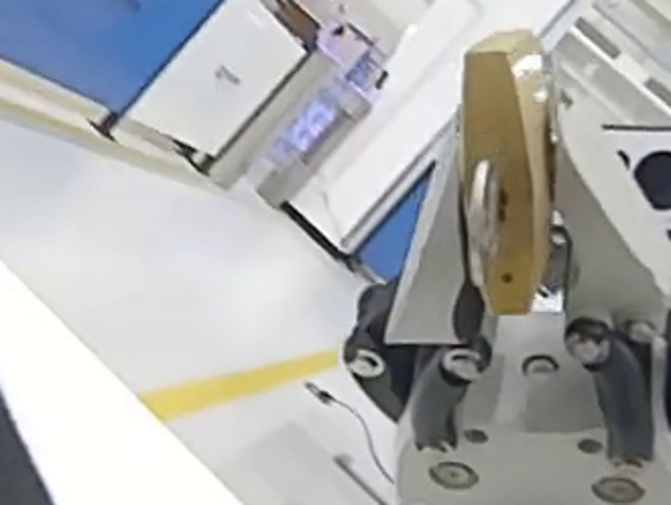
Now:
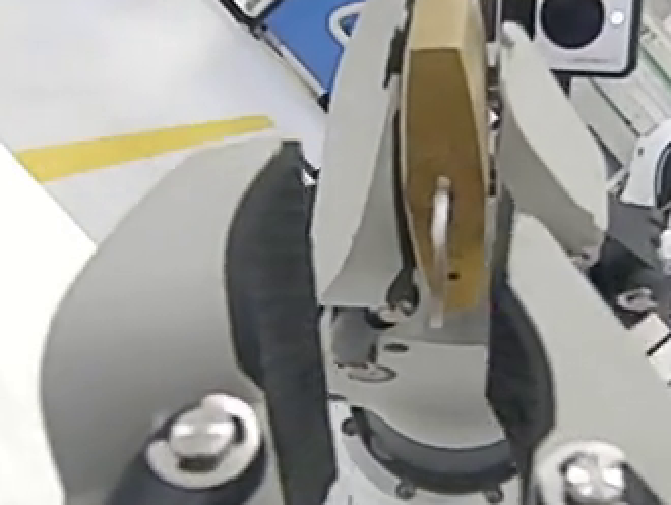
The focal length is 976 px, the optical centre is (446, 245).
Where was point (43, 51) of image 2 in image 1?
[153, 302]
